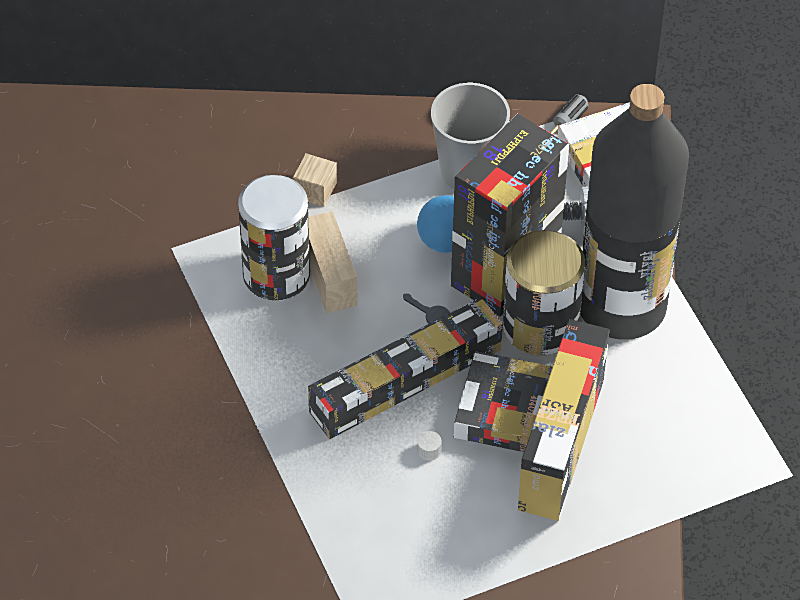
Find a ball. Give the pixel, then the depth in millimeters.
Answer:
(437, 223), 2718 millimeters

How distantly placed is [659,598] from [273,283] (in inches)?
19.21

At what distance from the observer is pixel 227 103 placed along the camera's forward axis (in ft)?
9.43

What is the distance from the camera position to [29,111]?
2.86 metres

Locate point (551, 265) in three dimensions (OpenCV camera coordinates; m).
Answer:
(0.142, -0.032, 2.613)

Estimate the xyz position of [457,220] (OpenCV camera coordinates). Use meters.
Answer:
(0.055, -0.075, 2.645)

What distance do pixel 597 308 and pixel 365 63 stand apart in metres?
0.68

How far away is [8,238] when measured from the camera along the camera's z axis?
2.77m

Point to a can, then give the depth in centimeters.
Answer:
(542, 290), 259.9 centimeters

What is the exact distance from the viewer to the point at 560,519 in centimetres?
257.8

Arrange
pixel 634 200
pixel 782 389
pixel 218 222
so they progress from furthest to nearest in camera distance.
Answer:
pixel 782 389, pixel 218 222, pixel 634 200

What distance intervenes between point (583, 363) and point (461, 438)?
0.14 m

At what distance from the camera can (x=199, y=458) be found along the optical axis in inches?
102.97

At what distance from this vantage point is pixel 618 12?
10.357 feet

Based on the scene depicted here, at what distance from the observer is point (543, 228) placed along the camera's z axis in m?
2.68

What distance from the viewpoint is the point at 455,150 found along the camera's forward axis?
274.1cm

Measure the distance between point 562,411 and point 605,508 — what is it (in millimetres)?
110

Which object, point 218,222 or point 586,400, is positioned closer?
point 586,400
